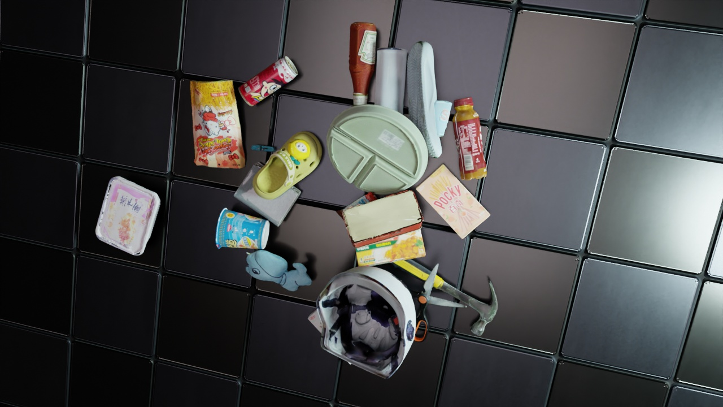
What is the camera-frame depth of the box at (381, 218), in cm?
115.1
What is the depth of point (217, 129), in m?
1.19
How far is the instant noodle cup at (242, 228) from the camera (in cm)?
124.2
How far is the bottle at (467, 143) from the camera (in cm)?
112.8
